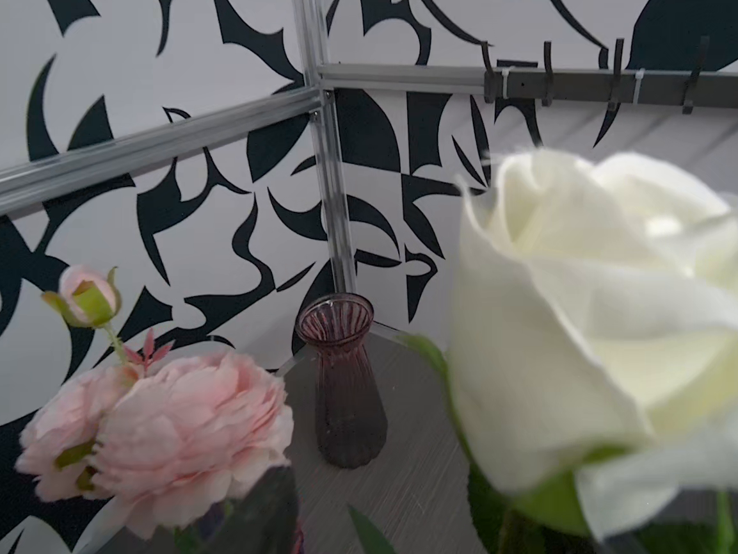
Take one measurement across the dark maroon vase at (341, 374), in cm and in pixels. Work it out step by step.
Actual size: about 22.8 cm
Opposite edges: (331, 294), (353, 467)
Size in pixels = sqrt((353 - 331)^2 + (467 - 294)^2) = 174 px
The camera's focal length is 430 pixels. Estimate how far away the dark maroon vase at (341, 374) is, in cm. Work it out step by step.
Depth = focal length * actual size / size in pixels = 430 * 22.8 / 174 = 56.3 cm
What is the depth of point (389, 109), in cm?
70.0
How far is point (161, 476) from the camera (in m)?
0.156
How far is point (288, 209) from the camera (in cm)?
75.8
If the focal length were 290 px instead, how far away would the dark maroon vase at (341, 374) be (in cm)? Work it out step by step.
Depth = focal length * actual size / size in pixels = 290 * 22.8 / 174 = 38.0 cm
